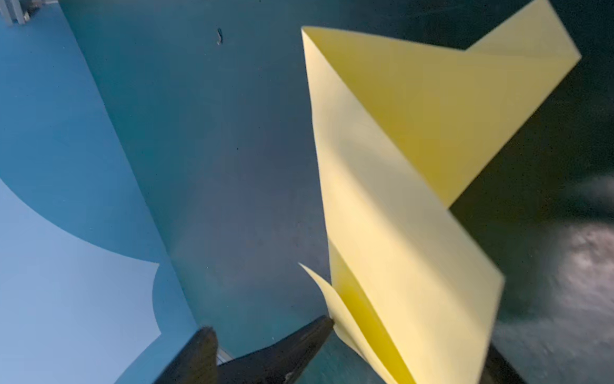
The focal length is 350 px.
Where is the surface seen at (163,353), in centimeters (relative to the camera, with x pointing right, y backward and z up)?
(-28.8, -77.4, -30.0)

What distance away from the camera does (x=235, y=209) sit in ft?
1.040

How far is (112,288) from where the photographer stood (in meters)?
0.734

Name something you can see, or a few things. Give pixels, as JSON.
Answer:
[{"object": "paper", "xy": [408, 208]}]

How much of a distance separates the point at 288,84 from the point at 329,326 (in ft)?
0.446

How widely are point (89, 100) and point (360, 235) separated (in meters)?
0.768

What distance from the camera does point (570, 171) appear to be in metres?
0.093

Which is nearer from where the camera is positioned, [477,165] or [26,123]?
[477,165]

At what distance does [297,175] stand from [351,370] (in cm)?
13.7

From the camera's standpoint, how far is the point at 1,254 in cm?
65.5

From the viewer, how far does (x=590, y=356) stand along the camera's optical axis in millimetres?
112

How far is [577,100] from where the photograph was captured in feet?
0.276

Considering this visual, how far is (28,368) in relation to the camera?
26.46 inches

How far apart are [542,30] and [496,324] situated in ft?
0.327

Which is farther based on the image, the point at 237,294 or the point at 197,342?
the point at 237,294

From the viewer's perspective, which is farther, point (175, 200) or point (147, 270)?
point (147, 270)

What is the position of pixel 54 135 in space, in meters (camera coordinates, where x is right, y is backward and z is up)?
(-0.479, -0.690, 0.104)

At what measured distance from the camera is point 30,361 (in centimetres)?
67.4
